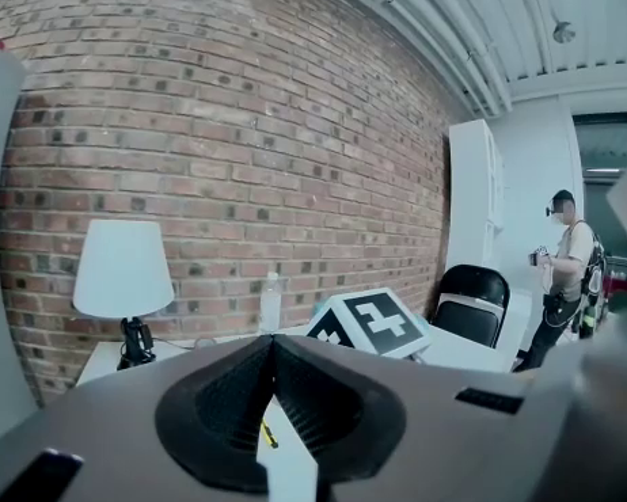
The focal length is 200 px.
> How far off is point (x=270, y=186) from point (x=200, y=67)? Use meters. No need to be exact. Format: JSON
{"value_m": 0.45}
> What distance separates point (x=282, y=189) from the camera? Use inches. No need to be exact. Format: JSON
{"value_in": 25}
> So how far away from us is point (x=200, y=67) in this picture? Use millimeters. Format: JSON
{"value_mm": 411}
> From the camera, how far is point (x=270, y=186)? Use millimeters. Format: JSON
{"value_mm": 619}
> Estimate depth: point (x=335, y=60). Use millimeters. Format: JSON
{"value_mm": 693}
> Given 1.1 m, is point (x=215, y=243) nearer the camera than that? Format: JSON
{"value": true}
